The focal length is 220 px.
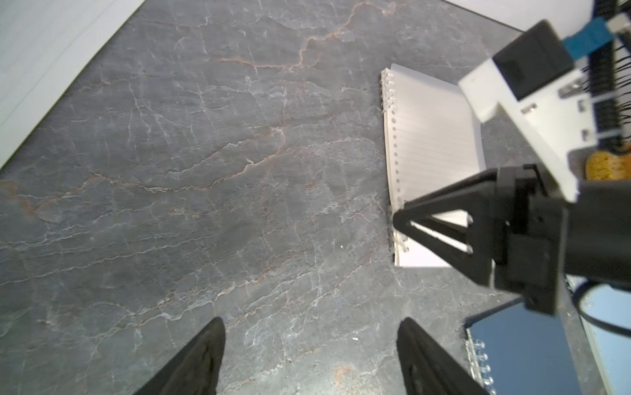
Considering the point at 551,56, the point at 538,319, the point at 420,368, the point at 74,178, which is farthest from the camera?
the point at 538,319

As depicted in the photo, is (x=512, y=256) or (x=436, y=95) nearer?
(x=512, y=256)

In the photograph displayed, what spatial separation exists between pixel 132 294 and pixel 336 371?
0.511 ft

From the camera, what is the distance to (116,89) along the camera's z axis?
0.538 ft

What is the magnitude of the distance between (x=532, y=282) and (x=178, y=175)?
237mm

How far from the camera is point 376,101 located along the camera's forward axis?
9.93 inches

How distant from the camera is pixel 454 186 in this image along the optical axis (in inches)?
7.23

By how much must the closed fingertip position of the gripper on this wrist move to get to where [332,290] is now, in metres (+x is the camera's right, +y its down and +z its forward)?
(0.016, 0.021, 0.092)

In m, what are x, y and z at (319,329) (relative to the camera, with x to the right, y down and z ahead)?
(0.005, 0.098, 0.177)

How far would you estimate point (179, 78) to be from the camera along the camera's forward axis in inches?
7.14

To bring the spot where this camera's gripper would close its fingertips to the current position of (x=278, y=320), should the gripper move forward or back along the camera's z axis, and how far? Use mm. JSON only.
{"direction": "forward", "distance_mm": 73}

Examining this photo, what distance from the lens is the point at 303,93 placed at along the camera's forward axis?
22.0 centimetres

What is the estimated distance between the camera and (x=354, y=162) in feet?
0.73

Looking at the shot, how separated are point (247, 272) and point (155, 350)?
0.07 metres

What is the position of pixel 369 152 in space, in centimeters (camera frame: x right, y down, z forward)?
(5.9, -4.6, 23.2)

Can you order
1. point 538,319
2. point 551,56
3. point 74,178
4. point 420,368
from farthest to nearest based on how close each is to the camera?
point 538,319, point 74,178, point 551,56, point 420,368

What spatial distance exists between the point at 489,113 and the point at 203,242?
0.687 ft

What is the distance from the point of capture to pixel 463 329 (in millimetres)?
226

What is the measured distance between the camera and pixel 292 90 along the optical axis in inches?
8.52

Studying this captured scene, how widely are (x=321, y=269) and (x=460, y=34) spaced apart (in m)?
0.40

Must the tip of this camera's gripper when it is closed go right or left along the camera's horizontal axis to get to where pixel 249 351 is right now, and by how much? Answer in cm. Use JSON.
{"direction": "left", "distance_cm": 4.6}

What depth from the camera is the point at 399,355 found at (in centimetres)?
9.3

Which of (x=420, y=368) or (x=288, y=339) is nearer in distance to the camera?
(x=420, y=368)

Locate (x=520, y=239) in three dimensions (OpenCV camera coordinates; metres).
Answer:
(0.119, 0.021, 0.126)

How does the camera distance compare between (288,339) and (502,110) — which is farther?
(288,339)

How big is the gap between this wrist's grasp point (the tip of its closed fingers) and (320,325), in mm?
94

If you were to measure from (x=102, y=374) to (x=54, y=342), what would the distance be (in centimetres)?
3.2
